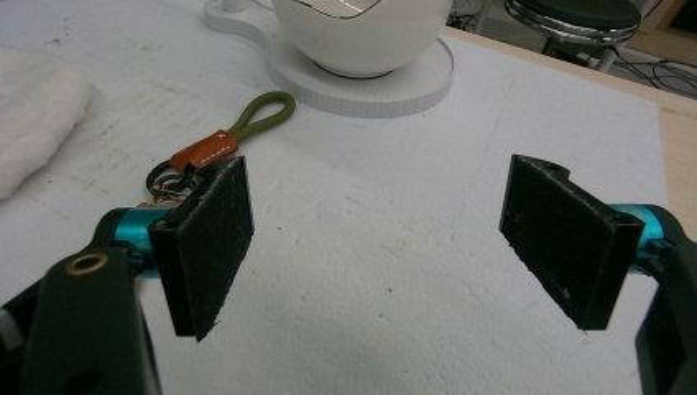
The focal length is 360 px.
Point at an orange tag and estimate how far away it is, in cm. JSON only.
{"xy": [206, 152], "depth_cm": 21.6}
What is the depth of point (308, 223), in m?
0.202
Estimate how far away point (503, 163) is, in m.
0.250
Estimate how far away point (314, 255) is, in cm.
18.7
